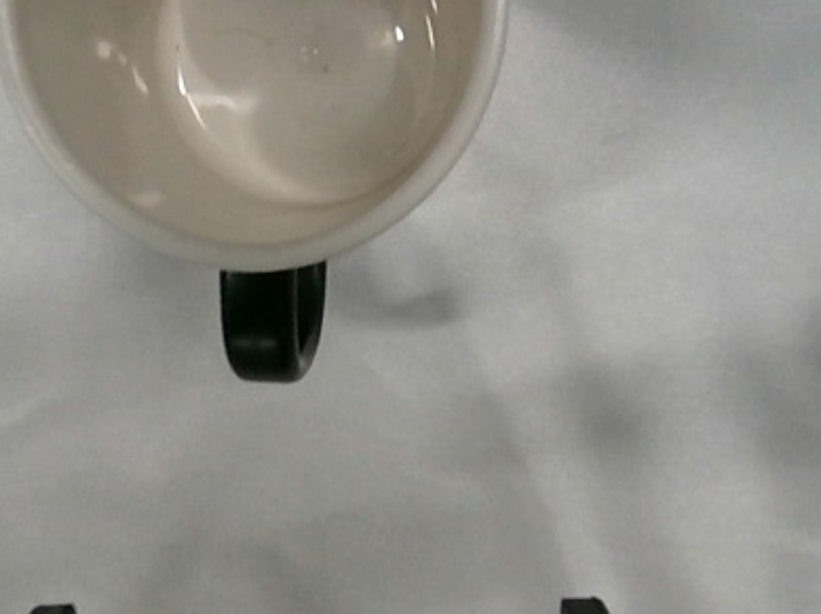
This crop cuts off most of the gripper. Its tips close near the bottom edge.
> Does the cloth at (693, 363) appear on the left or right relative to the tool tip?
right
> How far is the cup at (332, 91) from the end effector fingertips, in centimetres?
12.1
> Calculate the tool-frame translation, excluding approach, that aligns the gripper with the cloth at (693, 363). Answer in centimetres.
right 10.5 / up 3.6
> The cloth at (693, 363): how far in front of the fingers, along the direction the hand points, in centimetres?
8.0
